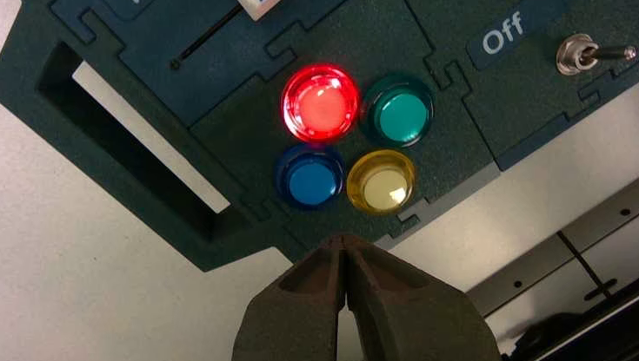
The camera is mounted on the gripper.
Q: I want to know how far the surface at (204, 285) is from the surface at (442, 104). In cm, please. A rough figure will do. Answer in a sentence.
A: As the crow flies, the surface at (204, 285) to the surface at (442, 104) is 23 centimeters.
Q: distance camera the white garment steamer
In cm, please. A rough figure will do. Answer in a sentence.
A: There isn't a white garment steamer in this view.
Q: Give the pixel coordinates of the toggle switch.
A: (589, 54)
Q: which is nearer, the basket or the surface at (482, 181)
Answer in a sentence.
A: I can't find the basket in this picture.
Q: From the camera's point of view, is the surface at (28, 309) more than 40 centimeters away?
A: No.
